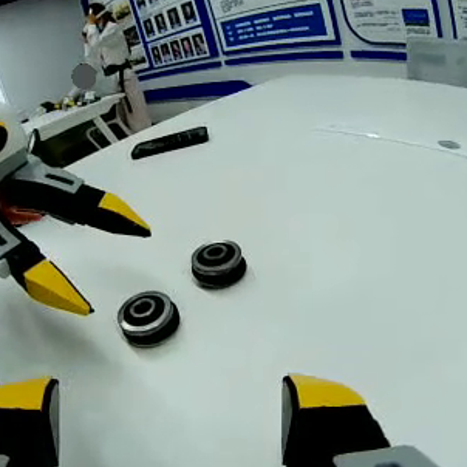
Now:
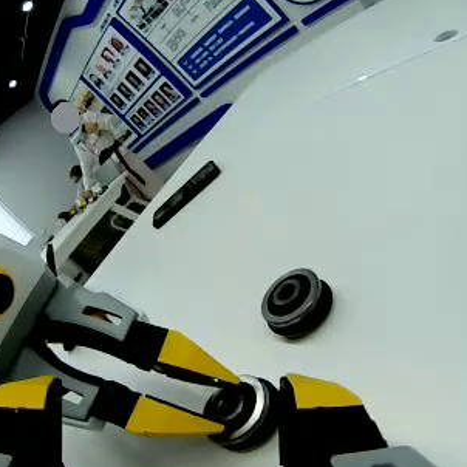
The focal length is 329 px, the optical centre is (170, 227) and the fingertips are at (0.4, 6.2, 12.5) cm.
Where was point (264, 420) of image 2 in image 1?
[162, 328]
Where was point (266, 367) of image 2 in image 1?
[177, 295]
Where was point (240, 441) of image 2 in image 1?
[136, 335]
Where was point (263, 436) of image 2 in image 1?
[156, 339]
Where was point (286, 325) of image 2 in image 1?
[205, 274]
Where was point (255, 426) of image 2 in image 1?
[153, 330]
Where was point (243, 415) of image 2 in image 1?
[148, 318]
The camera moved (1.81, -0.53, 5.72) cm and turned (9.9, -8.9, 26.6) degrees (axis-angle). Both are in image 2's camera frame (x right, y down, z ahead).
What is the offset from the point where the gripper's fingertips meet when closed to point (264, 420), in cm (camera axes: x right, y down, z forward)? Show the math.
In image 1: (162, 328)
Lens distortion: too large to triangulate
Estimated depth: about 13.5 cm
Right of the camera: about 4.6 cm
Down from the camera: about 9.3 cm
Offset = (right, down, depth) - fingertips = (4.6, 9.3, 13.5) - (0.4, 6.2, 12.5) = (4.2, 3.1, 1.0) cm
Is that point where the fingertips would close? no
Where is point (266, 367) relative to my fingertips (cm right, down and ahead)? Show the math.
In image 1: (177, 295)
Lens distortion: too large to triangulate
Estimated depth: about 18.0 cm
Right of the camera: about 5.8 cm
Down from the camera: about 8.4 cm
Offset = (right, down, depth) - fingertips = (5.8, 8.4, 18.0) - (0.4, 6.2, 12.5) = (5.4, 2.2, 5.5) cm
Is that point where the fingertips would close? no
